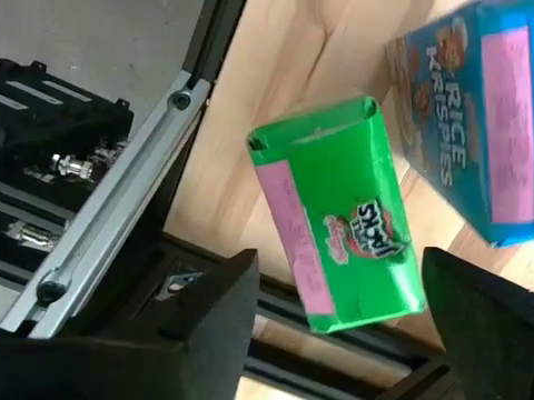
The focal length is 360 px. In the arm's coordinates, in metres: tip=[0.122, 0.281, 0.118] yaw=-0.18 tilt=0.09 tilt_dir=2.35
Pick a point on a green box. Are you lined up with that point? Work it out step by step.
Green box: at (336, 211)
Spot straight below the gripper: (345, 253)
Gap right in the image ~ -0.004 m
Gap up in the image ~ 0.015 m
Image right, in the arm's axes = (cos(yaw), sin(yaw)) = (cos(-0.18), sin(-0.18)) = (0.984, -0.179)
Image up, in the arm's axes = (-sin(yaw), cos(yaw)) = (0.179, 0.984)
Move = gap right * image right + gap up * image up = -0.004 * (0.984, -0.179) + 0.015 * (0.179, 0.984) = (-0.001, 0.015) m
New position = tip + move = (0.122, 0.281) + (-0.001, 0.015) = (0.121, 0.296) m
Distance to move = sqrt((-0.001)**2 + 0.015**2) = 0.015 m
Lined up (within 0.02 m)? 0.015 < 0.02, so yes
